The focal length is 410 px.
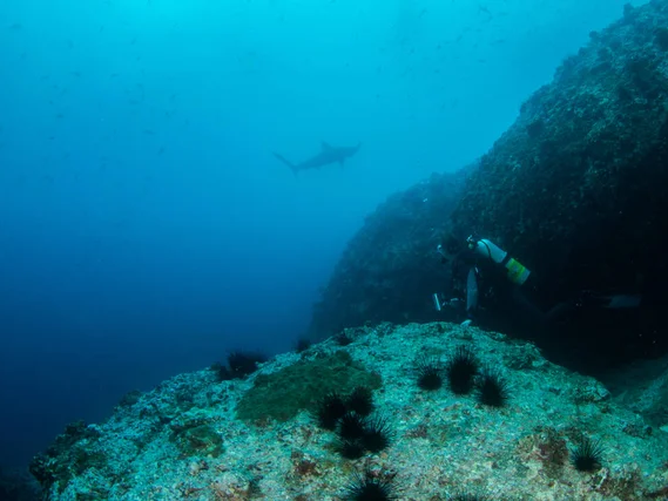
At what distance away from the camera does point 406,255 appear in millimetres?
15780

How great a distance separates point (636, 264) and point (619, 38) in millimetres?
8544

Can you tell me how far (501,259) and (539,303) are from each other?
5.41 ft

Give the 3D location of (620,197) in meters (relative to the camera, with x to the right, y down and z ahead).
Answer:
(5.07, -0.93, 7.34)

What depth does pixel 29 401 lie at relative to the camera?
144 feet

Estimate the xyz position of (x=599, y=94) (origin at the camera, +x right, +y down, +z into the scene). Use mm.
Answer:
(5990, -3524, 9346)

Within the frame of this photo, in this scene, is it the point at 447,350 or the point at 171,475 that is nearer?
the point at 171,475

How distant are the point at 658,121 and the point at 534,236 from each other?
2.84 m

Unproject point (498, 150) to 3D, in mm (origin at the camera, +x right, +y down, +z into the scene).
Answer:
(4866, -2954, 12222)

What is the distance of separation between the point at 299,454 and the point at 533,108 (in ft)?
44.4

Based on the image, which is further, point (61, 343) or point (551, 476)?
point (61, 343)

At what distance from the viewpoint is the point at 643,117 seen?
7694mm

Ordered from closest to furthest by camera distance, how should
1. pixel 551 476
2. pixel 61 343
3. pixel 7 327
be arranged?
1. pixel 551 476
2. pixel 61 343
3. pixel 7 327

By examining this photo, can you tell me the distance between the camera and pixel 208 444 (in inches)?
162

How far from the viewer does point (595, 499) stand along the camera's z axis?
11.6 ft

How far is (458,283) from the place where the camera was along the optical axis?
8401mm

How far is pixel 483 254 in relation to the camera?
7.75m

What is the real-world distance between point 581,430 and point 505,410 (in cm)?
71

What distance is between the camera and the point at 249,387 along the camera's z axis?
549 cm

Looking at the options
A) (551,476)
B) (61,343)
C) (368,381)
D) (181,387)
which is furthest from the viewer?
(61,343)

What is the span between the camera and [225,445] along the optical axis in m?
4.13

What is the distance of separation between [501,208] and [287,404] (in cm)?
713

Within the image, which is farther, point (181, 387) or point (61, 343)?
point (61, 343)
